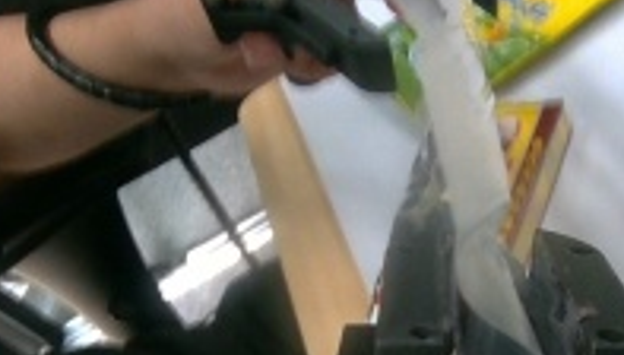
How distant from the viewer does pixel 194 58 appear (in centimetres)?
40.7

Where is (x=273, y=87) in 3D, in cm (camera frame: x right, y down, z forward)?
(-3.1, -7.9, 64.1)

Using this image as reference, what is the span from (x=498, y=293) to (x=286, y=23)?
0.176 meters

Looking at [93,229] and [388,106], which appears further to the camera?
[93,229]

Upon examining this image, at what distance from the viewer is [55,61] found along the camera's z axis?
439 mm

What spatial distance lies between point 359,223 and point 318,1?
0.213m

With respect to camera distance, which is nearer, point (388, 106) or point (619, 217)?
point (619, 217)

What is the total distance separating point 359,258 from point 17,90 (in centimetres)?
24.1

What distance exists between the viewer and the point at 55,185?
1.913ft

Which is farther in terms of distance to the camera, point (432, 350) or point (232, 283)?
point (232, 283)

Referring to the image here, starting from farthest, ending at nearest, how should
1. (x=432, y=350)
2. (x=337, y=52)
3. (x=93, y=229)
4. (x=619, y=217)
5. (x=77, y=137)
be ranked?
(x=93, y=229) → (x=77, y=137) → (x=619, y=217) → (x=337, y=52) → (x=432, y=350)

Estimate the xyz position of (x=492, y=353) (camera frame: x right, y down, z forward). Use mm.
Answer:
(22, 22, 82)

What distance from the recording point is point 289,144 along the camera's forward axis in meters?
0.558

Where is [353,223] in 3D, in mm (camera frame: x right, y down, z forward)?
(27, 29, 432)

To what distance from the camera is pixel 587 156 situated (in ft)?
1.209

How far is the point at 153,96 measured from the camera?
1.457 feet

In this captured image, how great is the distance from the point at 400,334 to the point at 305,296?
352mm

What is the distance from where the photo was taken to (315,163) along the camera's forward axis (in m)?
0.498

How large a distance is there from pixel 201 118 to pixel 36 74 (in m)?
1.173

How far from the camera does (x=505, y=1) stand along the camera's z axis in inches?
18.95

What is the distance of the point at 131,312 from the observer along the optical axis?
0.628 m

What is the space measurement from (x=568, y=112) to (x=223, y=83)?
8.02 inches

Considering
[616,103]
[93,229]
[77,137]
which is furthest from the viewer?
[93,229]
